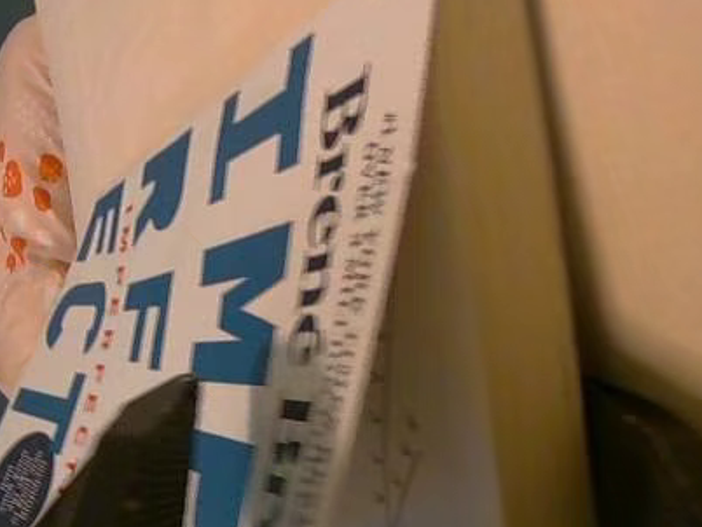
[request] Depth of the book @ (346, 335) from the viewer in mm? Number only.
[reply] 92
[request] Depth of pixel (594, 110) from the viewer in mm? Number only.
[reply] 97
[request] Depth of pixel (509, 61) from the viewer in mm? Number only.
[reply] 99
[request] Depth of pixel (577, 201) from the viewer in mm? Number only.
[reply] 102
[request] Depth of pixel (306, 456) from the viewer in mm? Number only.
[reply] 90
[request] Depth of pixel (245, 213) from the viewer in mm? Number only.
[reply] 140
